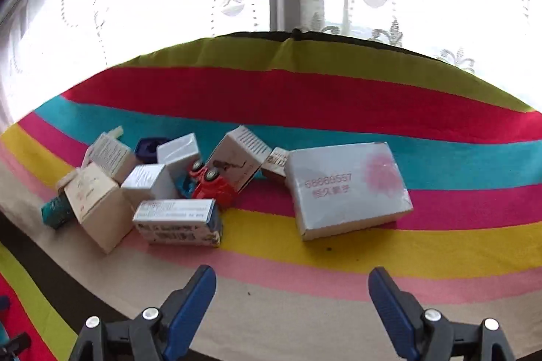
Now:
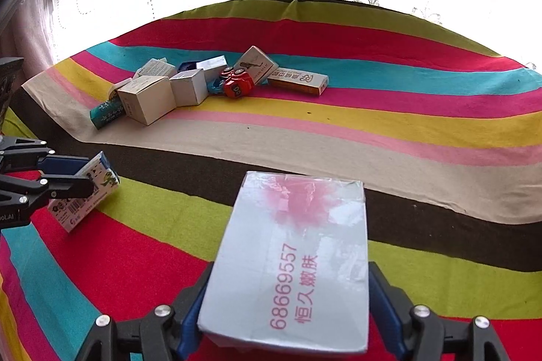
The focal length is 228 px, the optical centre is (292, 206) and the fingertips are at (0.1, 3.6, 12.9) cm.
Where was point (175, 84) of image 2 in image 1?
[130, 195]
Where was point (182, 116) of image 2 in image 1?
[147, 247]
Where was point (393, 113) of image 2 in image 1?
[434, 234]
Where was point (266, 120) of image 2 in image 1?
[271, 273]
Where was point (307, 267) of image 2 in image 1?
out of view
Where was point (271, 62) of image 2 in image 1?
[257, 159]
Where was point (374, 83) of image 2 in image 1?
[405, 178]
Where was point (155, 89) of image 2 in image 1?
[104, 209]
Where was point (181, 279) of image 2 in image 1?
out of view
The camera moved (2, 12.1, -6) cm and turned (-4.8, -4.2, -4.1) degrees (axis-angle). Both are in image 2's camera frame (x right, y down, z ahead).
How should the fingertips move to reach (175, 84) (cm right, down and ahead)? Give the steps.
Same point in image 1: (130, 195)
Lens distortion: too large to triangulate
Depth by eye ≈ 23.2 cm
Right of the camera ≈ -14.8 cm
Down from the camera ≈ -15.5 cm
From the fingertips = (right, down, depth) - fingertips = (-14.8, -15.5, 23.2) - (0.1, 3.6, 12.9) = (-14.9, -19.1, 10.3) cm
Between the fingers? no
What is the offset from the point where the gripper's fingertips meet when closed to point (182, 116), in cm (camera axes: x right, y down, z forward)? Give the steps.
Same point in image 1: (147, 247)
Lens distortion: too large to triangulate
Depth by eye ≈ 23.9 cm
Right of the camera ≈ -13.4 cm
Down from the camera ≈ -10.9 cm
From the fingertips = (right, down, depth) - fingertips = (-13.4, -10.9, 23.9) - (0.1, 3.6, 12.9) = (-13.5, -14.5, 11.0) cm
Between the fingers? no
